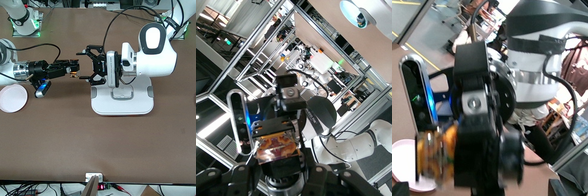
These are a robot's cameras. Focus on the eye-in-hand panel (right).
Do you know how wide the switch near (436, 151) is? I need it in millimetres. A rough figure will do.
37 mm
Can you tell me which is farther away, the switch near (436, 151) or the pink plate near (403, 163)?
the pink plate
